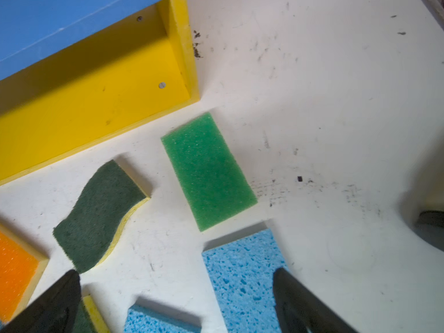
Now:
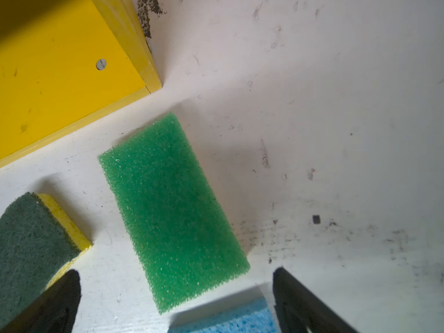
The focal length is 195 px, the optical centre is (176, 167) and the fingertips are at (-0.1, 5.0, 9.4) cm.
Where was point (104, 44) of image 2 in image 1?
[165, 73]
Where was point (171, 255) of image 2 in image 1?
[207, 195]
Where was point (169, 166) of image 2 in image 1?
[207, 143]
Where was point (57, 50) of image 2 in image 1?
[133, 76]
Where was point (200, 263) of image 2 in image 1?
[226, 199]
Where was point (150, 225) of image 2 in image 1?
[194, 177]
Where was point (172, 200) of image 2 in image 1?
[209, 163]
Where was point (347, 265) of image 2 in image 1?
[320, 206]
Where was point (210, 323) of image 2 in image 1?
[232, 241]
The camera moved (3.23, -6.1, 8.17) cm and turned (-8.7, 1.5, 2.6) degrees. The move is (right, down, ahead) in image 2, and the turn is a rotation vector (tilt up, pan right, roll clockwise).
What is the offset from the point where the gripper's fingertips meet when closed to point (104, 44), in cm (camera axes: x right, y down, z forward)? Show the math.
In image 1: (165, 73)
Lens distortion: small
With the camera's turn undone = (165, 73) rotated by (8.7, -1.5, -2.6) degrees = (153, 34)
Parallax in x = 153 - 104 = 49 px
Pixels from centre = 153 - 176 = -23 px
Depth = (focal length * move right - pixels from centre * move ahead) / parallax = (195 * 3.23 - (-23) * 8.17) / 49 = (629.85 - (-187.91)) / 49 = 817.76 / 49 = 16.7 cm
Right of the camera ~ -6.2 cm
Down from the camera ~ -9.9 cm
Offset = (right, down, depth) - fingertips = (-6.2, -9.9, 16.7) - (-0.1, 5.0, 9.4) = (-6.1, -14.9, 7.3) cm
Would the fingertips close on that exact spot? no
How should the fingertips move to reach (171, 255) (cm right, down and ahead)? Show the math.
In image 1: (207, 195)
Lens distortion: small
With the camera's turn undone = (207, 195) rotated by (8.7, -1.5, -2.6) degrees = (202, 164)
Parallax in y = 164 - 255 = -91 px
Pixels from centre = 164 - 167 = -3 px
Depth = (focal length * move down - pixels from centre * move ahead) / parallax = (195 * (-6.1) - (-3) * 8.17) / (-91) = (-1189.5 - (-24.51)) / (-91) = -1164.99 / (-91) = 12.8 cm
Right of the camera ~ -0.3 cm
Down from the camera ~ 5.5 cm
Offset = (right, down, depth) - fingertips = (-0.3, 5.5, 12.8) - (-0.1, 5.0, 9.4) = (-0.2, 0.5, 3.4) cm
Would the fingertips close on that exact spot? no
